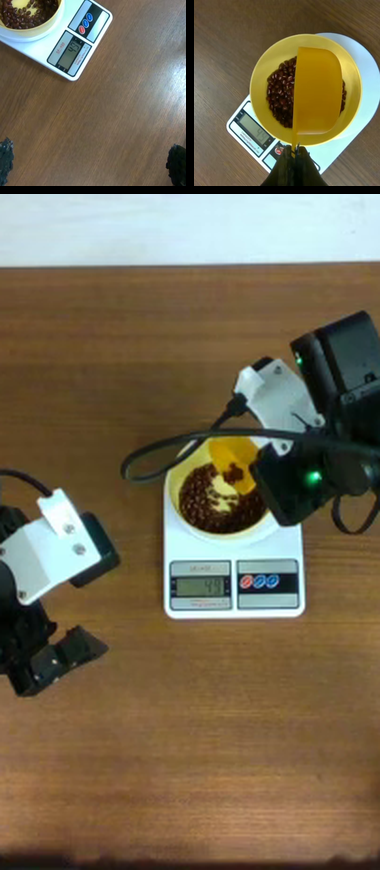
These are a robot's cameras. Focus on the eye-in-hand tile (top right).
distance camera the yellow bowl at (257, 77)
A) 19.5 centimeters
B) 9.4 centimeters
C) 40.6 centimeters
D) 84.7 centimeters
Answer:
A)
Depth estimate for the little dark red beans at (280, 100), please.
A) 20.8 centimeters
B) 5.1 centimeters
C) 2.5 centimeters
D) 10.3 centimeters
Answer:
A)
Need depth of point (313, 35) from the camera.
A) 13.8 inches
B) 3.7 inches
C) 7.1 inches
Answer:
C)
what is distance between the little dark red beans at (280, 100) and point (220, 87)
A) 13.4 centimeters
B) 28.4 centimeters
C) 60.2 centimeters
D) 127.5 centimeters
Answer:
A)
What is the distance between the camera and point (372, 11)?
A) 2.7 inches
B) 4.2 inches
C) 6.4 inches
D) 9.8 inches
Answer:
D)
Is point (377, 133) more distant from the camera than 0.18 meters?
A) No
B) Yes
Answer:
B)
